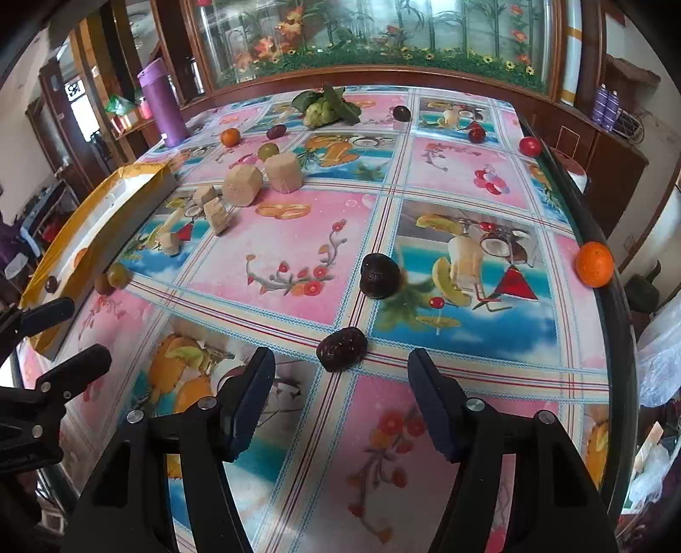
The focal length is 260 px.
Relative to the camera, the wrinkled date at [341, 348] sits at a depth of 12.4 cm.
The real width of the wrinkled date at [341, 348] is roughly 2.5 cm.
